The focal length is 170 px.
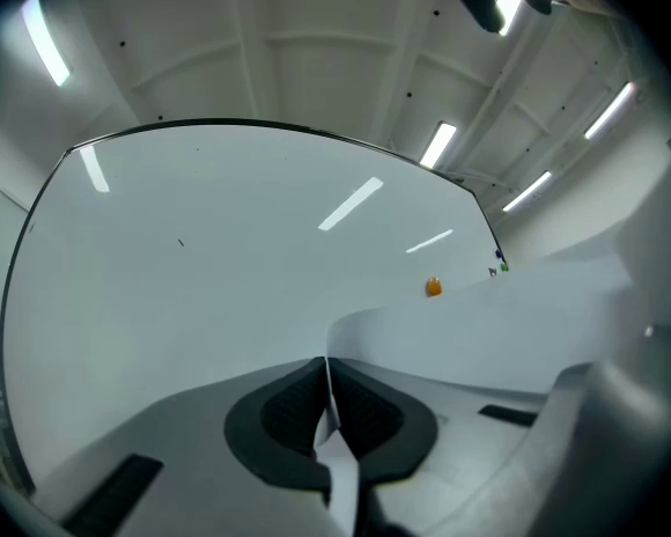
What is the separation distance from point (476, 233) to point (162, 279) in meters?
0.65

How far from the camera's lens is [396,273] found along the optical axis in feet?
0.79

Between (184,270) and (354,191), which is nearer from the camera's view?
(184,270)

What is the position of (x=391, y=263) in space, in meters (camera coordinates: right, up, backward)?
(0.080, 0.008, -0.245)

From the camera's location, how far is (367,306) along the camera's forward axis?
0.20 m

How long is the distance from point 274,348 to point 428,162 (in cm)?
236.6

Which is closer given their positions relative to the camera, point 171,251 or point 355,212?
point 171,251

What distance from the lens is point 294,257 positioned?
195mm

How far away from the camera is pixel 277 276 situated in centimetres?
18.0

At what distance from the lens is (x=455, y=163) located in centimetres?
255.4

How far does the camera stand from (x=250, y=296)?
16.3cm

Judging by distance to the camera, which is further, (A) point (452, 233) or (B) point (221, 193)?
(A) point (452, 233)

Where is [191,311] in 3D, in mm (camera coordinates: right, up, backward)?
(-139, -42, -136)

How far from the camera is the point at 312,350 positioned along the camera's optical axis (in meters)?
0.17

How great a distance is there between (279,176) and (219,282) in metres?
0.17

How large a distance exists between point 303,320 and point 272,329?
3.3cm

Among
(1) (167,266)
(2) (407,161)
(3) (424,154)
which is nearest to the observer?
(1) (167,266)

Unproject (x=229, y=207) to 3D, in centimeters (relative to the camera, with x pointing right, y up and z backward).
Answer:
(-13.0, 7.6, -18.8)

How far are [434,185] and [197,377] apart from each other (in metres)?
0.59

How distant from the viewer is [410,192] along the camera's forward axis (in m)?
0.34

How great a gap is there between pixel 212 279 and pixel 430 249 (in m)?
0.33

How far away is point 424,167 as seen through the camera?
44.3 centimetres

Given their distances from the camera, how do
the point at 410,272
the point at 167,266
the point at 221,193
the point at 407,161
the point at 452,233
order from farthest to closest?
the point at 407,161
the point at 452,233
the point at 410,272
the point at 221,193
the point at 167,266
